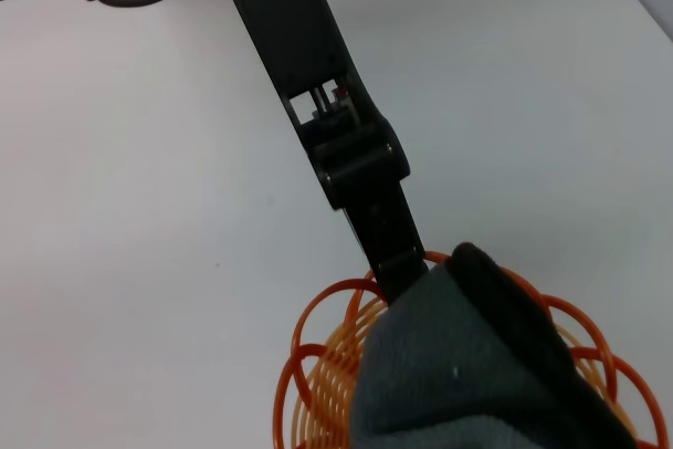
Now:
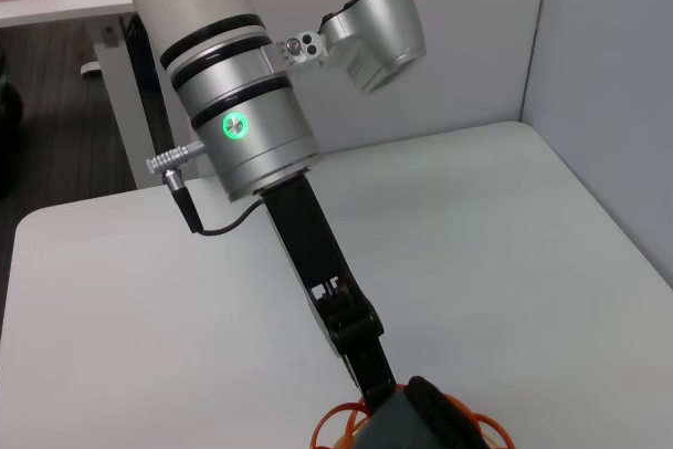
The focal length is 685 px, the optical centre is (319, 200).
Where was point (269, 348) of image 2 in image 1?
[245, 188]
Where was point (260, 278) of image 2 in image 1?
[234, 98]
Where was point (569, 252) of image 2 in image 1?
[636, 68]
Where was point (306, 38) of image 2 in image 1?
out of view
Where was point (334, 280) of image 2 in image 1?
[330, 88]
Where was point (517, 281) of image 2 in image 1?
[567, 105]
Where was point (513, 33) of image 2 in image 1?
out of view
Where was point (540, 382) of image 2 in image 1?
[593, 232]
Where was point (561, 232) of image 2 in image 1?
[627, 43]
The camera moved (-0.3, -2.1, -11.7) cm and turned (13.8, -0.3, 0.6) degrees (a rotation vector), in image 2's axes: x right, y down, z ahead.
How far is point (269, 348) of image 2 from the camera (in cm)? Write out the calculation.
Same point in image 1: (245, 188)
Lens distortion: small
Corrected for the turn = (245, 188) rotated by (-13.8, 0.3, -0.6) degrees = (248, 356)
Disparity in x = 248 - 269 = -21 px
Pixels from centre = 248 - 319 = -71 px
Depth = (focal length · move right - pixels from centre · move ahead) / disparity = (685 · (-0.3) - (-71) · (-11.7)) / (-21) = (-205.5 - 830.7) / (-21) = -1036.2 / (-21) = 49.3 cm
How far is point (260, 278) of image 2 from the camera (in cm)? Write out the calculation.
Same point in image 1: (234, 98)
Lens distortion: small
Corrected for the turn = (234, 98) rotated by (-13.8, 0.3, -0.6) degrees = (238, 265)
Disparity in x = 238 - 260 = -22 px
Pixels from centre = 238 - 319 = -81 px
Depth = (focal length · move right - pixels from centre · move ahead) / disparity = (685 · (-0.3) - (-81) · (-11.7)) / (-22) = (-205.5 - 947.7) / (-22) = -1153.2 / (-22) = 52.4 cm
